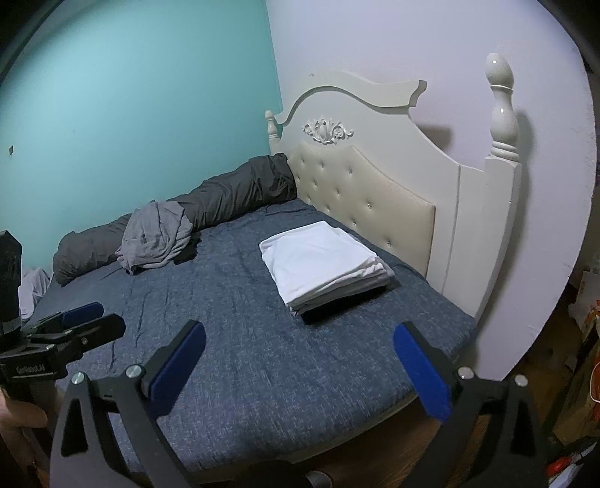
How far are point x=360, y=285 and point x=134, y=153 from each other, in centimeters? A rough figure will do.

Around 144 centimeters.

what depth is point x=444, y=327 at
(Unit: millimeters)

I'd say 393 millimeters.

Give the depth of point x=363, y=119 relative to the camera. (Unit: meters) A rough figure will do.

I'd say 0.56 meters.

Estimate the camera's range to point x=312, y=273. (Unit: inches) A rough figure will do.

Looks like 19 inches.

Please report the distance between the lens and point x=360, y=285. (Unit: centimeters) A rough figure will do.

49 centimeters.

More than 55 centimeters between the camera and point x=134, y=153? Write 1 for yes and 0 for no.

1

